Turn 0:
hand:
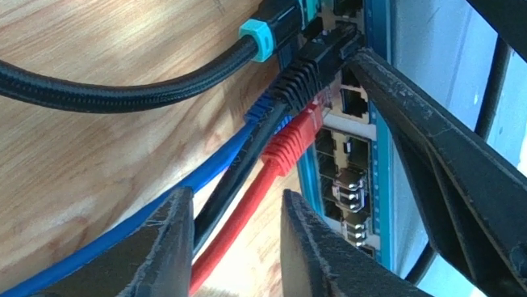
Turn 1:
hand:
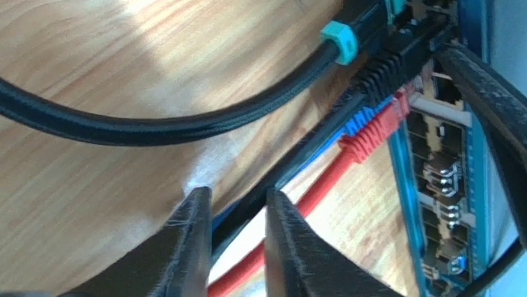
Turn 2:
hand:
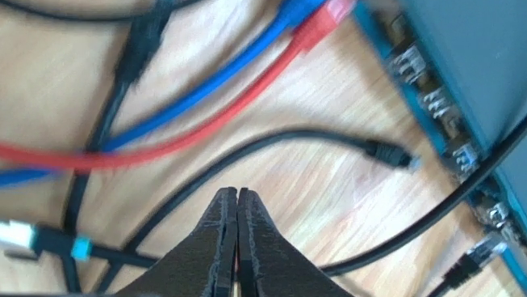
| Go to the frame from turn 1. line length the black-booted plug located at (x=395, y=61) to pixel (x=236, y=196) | 6.4cm |
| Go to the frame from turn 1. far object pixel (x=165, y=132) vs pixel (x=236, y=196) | pixel (x=236, y=196) |
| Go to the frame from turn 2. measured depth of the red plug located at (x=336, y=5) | 22.3cm |
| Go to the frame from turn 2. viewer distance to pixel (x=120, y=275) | 23.5cm |
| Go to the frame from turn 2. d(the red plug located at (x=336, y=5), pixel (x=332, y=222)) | 12.0cm |
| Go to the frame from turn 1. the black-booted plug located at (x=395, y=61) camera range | 15.4cm |
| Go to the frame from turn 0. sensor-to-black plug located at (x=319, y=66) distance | 16.3cm |
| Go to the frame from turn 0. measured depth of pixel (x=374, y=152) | 20.3cm |
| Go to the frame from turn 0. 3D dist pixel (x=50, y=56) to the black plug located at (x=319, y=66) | 8.1cm |
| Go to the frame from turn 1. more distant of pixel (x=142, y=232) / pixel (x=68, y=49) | pixel (x=142, y=232) |
